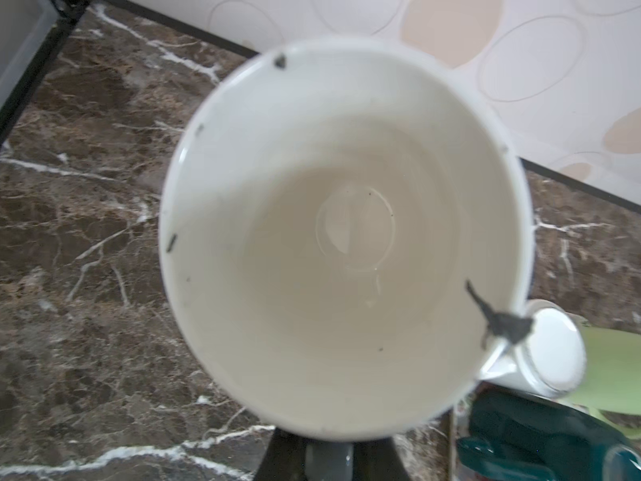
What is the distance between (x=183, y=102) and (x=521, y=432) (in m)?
0.458

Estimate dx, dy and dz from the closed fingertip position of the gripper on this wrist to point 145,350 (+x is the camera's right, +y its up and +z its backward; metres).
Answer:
(-0.157, -0.040, -0.149)

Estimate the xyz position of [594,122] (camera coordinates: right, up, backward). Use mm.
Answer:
(386, 156, -365)

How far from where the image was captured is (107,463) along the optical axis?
220 millimetres

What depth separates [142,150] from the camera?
28.4 cm

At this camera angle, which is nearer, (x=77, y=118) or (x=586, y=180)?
(x=77, y=118)

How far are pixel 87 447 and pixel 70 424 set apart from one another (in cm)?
2.2

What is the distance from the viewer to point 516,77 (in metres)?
0.334

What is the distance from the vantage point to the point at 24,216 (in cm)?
24.7

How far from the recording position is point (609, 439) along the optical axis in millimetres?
197

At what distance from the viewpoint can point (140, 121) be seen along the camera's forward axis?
29.1 cm

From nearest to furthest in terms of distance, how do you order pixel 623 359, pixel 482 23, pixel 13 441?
pixel 13 441, pixel 623 359, pixel 482 23

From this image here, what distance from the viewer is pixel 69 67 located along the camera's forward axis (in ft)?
0.946

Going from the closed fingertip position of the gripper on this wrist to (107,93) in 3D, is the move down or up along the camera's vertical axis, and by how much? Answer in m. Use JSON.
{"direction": "up", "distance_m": 0.195}

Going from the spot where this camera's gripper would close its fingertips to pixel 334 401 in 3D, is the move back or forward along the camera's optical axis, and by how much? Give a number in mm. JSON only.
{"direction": "back", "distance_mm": 26}

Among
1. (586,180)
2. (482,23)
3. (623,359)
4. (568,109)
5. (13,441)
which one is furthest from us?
(586,180)

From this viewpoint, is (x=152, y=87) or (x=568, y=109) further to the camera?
(x=568, y=109)

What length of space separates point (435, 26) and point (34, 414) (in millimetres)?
509

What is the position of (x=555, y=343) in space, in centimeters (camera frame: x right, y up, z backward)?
(21.9, -8.9, -24.2)

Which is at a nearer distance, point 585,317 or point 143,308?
point 143,308

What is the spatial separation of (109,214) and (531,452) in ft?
1.399

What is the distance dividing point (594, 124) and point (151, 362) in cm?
60.8

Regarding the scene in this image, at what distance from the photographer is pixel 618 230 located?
16.84 inches

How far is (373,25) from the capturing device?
0.313 meters

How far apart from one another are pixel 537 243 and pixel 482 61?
24.5cm

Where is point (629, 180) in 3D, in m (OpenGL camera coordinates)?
(0.534, 0.096, -0.446)

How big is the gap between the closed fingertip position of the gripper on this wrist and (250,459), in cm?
20.6
